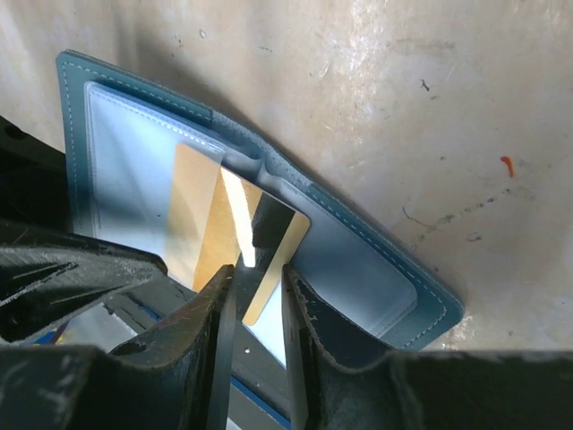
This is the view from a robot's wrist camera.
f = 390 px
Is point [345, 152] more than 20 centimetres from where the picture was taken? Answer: Nope
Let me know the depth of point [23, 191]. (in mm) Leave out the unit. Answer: 172
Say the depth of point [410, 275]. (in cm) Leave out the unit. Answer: 11.3
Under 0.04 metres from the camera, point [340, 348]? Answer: Nope
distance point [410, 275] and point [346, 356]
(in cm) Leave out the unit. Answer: 5.3
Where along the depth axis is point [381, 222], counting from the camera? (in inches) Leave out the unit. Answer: 4.6
